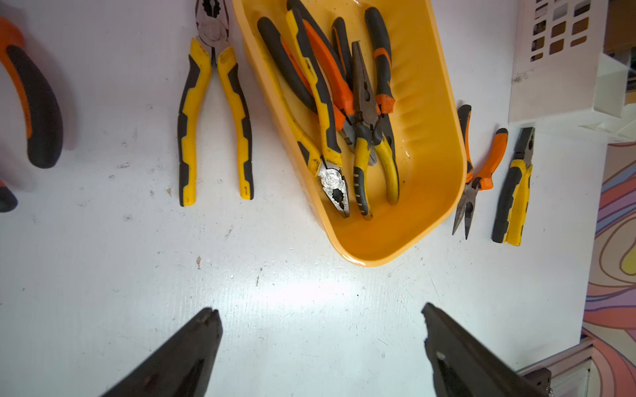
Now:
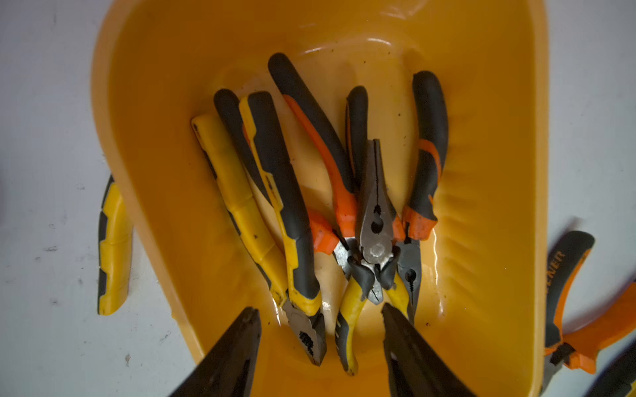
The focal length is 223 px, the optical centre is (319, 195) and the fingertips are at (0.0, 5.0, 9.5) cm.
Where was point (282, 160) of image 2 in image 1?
[311, 52]
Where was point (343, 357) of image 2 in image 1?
[363, 202]
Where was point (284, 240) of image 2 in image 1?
[319, 107]
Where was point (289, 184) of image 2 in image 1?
[318, 66]
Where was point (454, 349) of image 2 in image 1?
[423, 184]
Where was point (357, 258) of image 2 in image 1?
[360, 122]
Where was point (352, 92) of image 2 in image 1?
[335, 21]
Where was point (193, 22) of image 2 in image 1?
out of view
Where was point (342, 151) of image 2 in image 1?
[337, 57]
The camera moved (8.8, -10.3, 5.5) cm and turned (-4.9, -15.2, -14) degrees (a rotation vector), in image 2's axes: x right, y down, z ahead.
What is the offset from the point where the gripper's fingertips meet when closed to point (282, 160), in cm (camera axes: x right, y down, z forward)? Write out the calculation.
In image 1: (311, 52)
Lens distortion: small, but non-square pixels can throw off triangulation
Depth by eye: about 11.1 cm
Right of the camera = (x - centre x) * depth / focal length = (282 - 319) * 11.1 / 223 = -1.8 cm
Down from the camera = (y - centre y) * depth / focal length = (160 - 195) * 11.1 / 223 = -1.7 cm
Offset = (right, down, depth) - fingertips = (-1.8, -1.7, 11.1) - (0.0, 5.0, 9.5) = (-1.8, -6.7, 1.6) cm
Would closing now pinch that exact spot? no
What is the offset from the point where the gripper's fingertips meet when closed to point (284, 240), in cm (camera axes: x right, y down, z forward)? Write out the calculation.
In image 1: (319, 107)
Lens distortion: small
Without the rotation = (319, 107) rotated by (4.9, 15.2, 14) degrees = (406, 90)
Parallax in y = 90 - 240 = -150 px
Pixels from centre = 90 - 195 = -105 px
Depth = (focal length * move down - pixels from centre * move ahead) / parallax = (223 * (-10.3) - (-105) * 5.5) / (-150) = (-2296.9 - (-577.5)) / (-150) = -1719.4 / (-150) = 11.5 cm
Right of the camera = (x - centre x) * depth / focal length = (284 - 319) * 11.5 / 223 = -1.8 cm
Down from the camera = (y - centre y) * depth / focal length = (240 - 195) * 11.5 / 223 = 2.3 cm
Offset = (right, down, depth) - fingertips = (-1.8, 2.3, 11.5) - (0.0, 5.0, 9.5) = (-1.8, -2.7, 2.0) cm
Would closing now pinch that exact spot? no
